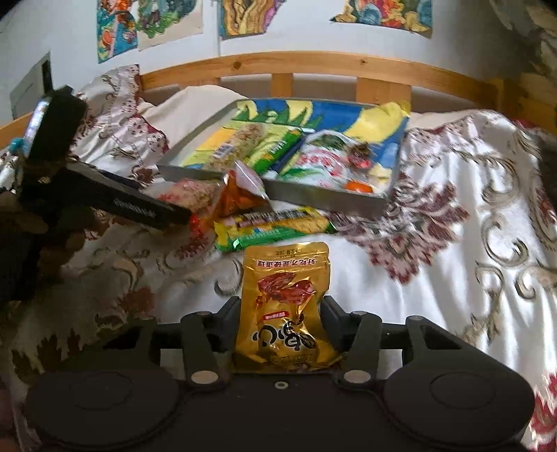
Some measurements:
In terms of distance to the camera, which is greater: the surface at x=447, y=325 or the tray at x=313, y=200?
tray at x=313, y=200
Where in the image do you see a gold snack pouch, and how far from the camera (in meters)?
x=283, y=303, 0.142 metres
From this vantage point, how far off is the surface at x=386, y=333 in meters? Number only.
0.085
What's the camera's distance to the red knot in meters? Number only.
Not in view
